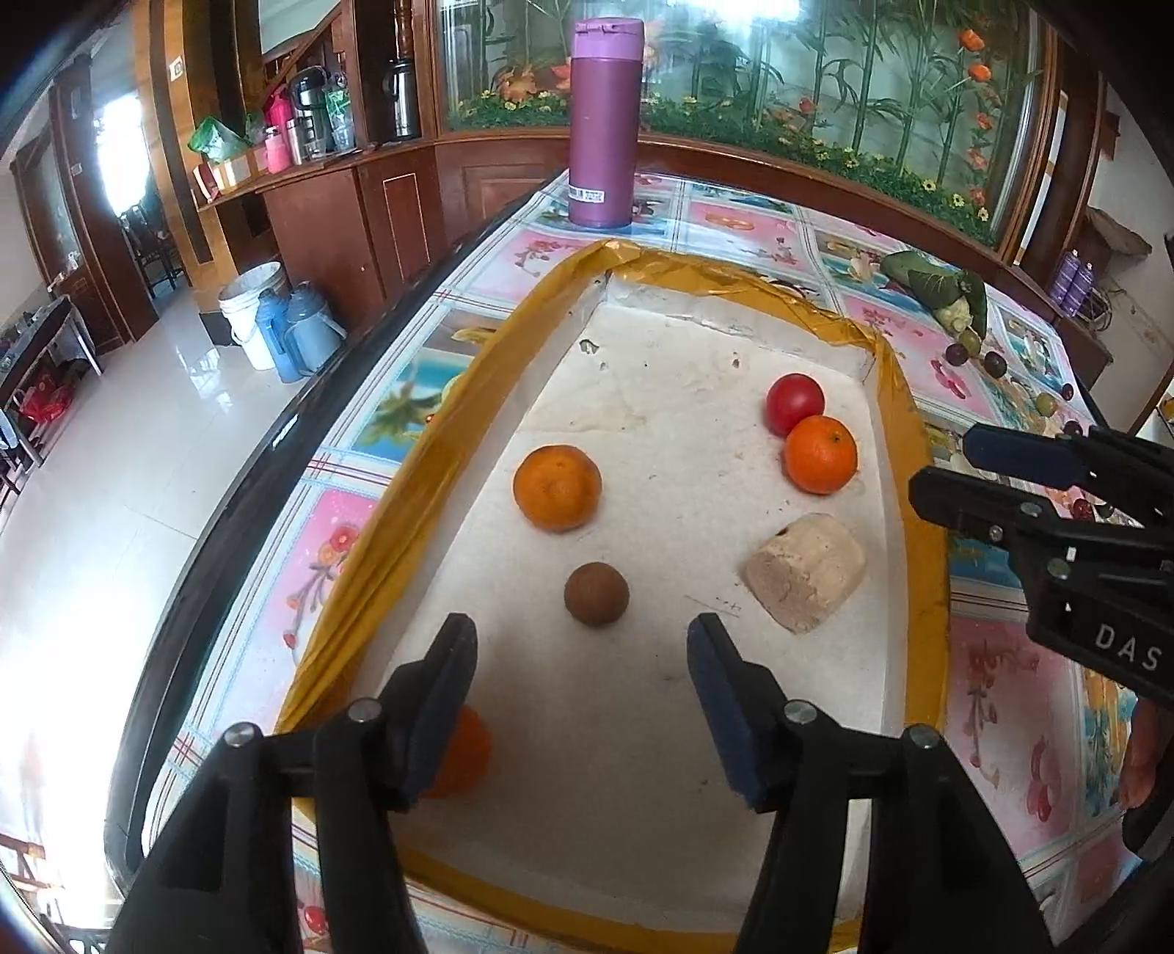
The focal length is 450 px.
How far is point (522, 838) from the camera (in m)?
0.11
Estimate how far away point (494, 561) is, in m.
0.17
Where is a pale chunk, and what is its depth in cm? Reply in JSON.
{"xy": [808, 568], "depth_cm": 13.2}
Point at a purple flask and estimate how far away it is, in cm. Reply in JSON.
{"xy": [601, 147], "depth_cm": 30.7}
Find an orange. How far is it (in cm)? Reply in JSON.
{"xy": [556, 481], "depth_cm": 15.7}
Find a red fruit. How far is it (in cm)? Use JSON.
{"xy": [792, 398], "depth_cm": 19.4}
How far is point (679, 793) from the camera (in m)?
0.12
